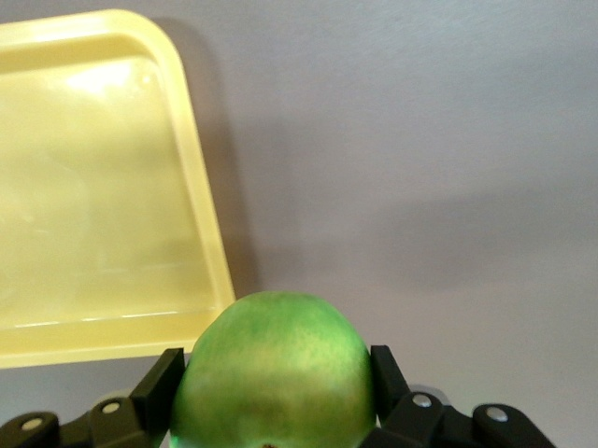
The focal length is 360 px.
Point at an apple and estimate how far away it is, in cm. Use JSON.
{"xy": [277, 377], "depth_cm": 11.5}
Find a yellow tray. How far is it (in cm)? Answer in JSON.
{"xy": [115, 270], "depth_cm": 31.5}
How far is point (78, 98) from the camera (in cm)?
25.8
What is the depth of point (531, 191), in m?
0.284
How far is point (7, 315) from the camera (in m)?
0.337
